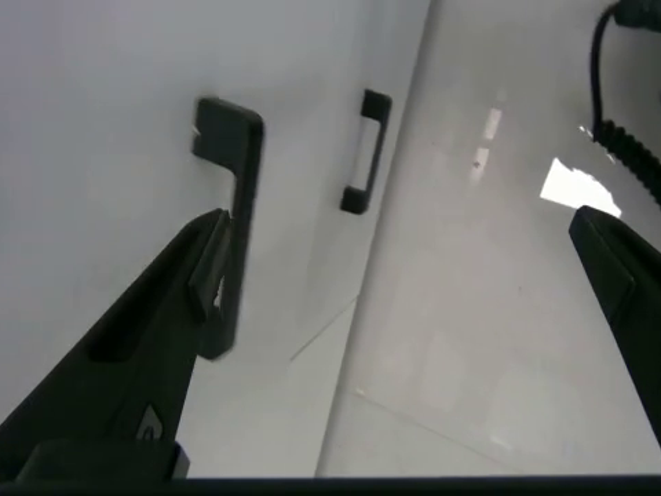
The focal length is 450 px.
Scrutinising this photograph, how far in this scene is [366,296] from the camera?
25.49 inches

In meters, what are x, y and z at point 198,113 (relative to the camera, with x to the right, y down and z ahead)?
(-0.055, -0.056, 0.198)

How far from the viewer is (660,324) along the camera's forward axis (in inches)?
3.39

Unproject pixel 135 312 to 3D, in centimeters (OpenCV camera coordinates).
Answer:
(-3.8, 1.3, 9.3)

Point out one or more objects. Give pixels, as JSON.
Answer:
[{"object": "black drawer handle", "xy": [230, 193]}]

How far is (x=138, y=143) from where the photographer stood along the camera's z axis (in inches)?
6.92

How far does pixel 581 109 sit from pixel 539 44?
8.7 centimetres

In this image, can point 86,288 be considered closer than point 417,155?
Yes

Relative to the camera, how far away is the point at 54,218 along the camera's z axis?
15.4 centimetres

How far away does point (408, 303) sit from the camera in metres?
0.63

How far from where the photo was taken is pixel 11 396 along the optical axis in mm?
161

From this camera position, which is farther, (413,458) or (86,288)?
(413,458)

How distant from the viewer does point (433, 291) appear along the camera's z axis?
61.3 cm

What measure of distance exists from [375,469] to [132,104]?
2.374 feet

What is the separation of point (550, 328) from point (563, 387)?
0.09 meters

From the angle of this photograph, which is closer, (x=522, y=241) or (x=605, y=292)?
(x=605, y=292)

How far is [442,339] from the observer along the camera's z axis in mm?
633

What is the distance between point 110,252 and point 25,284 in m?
0.03
